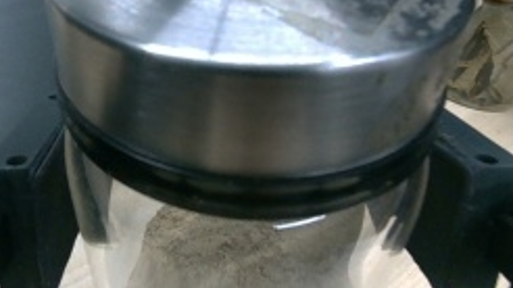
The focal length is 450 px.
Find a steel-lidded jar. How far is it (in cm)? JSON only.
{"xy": [259, 17], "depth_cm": 4.8}
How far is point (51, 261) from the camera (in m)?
0.074
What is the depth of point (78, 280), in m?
0.181
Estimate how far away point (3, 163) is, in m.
0.069
